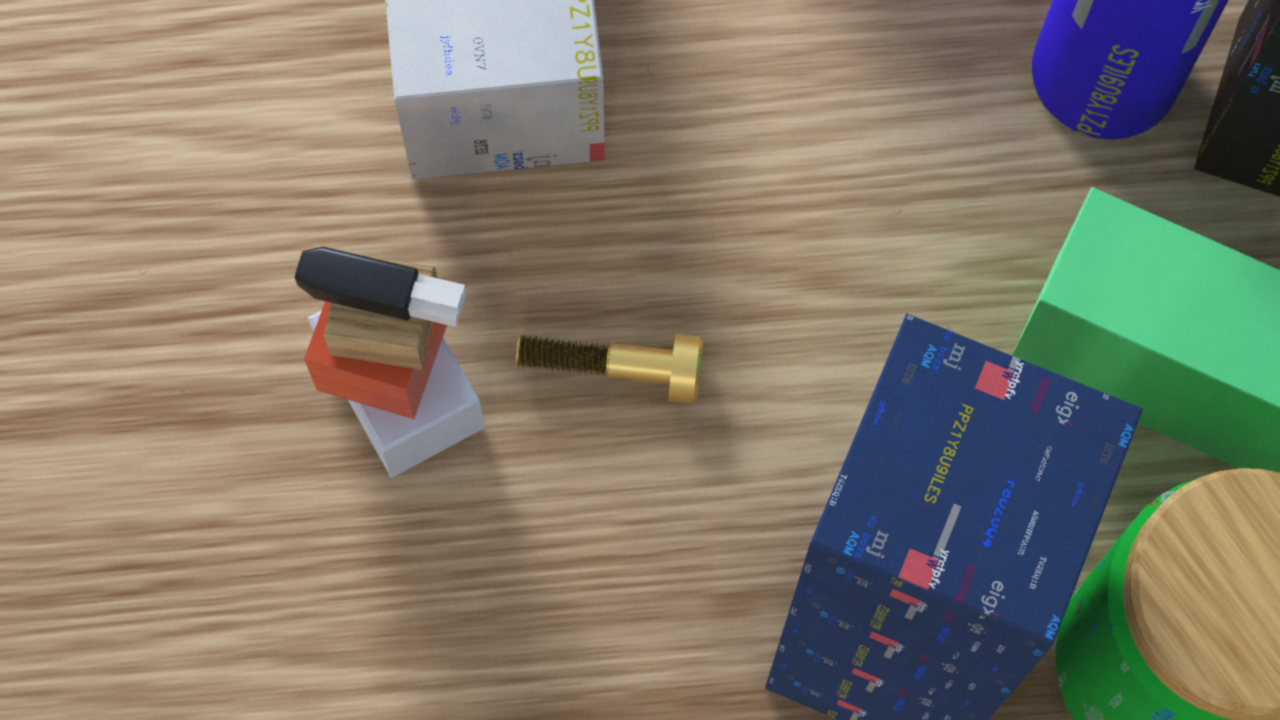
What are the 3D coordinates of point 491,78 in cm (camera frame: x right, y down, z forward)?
(-4.8, -9.2, 79.0)

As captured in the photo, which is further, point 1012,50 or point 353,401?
point 1012,50

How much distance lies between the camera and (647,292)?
84.2 centimetres

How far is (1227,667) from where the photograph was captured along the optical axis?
26.95 inches

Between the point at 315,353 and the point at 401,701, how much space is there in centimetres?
12.2

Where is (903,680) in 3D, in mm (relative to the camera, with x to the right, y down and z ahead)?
(76, 93, 703)

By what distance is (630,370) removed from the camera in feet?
2.679

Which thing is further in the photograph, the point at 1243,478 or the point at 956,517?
the point at 1243,478

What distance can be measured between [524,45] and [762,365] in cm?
13.8

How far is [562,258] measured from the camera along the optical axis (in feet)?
2.773

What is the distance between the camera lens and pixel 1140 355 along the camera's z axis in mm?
774

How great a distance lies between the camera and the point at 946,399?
61.6 cm

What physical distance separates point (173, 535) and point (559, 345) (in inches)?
5.69

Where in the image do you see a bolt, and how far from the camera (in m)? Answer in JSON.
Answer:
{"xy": [621, 361], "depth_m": 0.816}

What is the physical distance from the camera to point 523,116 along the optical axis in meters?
0.812

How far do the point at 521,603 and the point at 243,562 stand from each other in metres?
0.094

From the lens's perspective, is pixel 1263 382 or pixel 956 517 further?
pixel 1263 382

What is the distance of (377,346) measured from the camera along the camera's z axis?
2.444 ft
